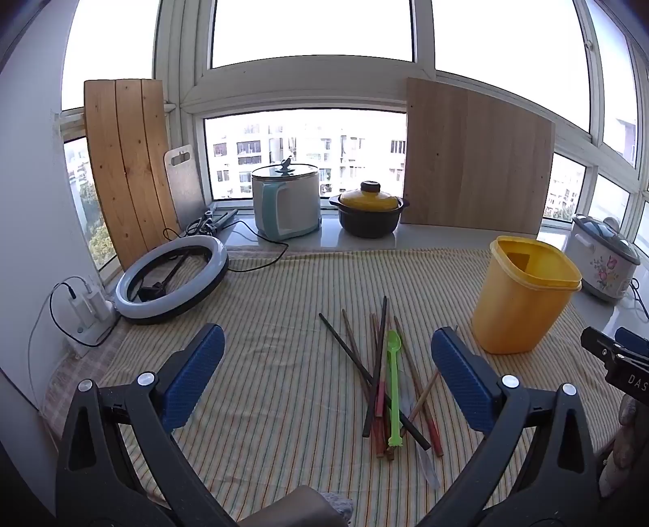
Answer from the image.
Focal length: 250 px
[INFO] the yellow-lidded pot at pixel (368, 198) length: 13.8 centimetres
[INFO] the green plastic spoon at pixel (395, 440) depth from viewpoint: 18.1 centimetres
[INFO] the striped cloth at pixel (276, 421) distance from lens: 22.2 centimetres
